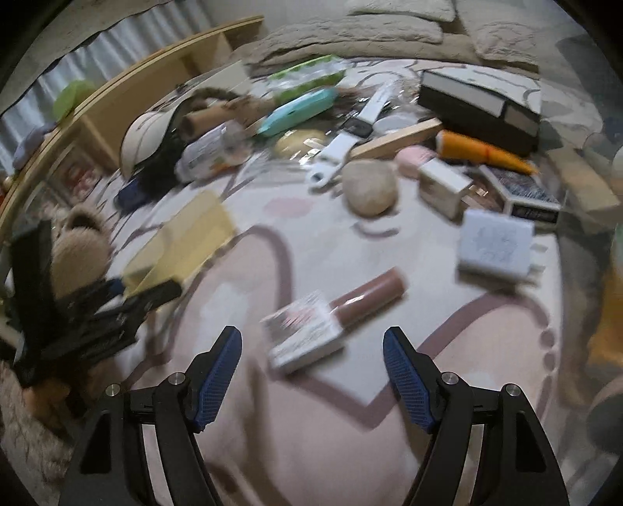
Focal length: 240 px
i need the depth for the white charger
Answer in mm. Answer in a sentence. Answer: The z-distance from the camera to the white charger is 107 mm.
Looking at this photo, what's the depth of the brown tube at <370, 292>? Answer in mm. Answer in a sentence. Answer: In this image, the depth of the brown tube at <370, 292> is roughly 131 mm.
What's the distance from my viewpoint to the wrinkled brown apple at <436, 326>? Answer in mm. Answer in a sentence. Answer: I can't spot any wrinkled brown apple.
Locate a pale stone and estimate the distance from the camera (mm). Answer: <370, 190>, 175 mm
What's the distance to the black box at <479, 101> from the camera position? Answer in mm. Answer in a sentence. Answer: The camera is separated from the black box at <479, 101> by 135 mm.
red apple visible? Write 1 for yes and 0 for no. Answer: 0
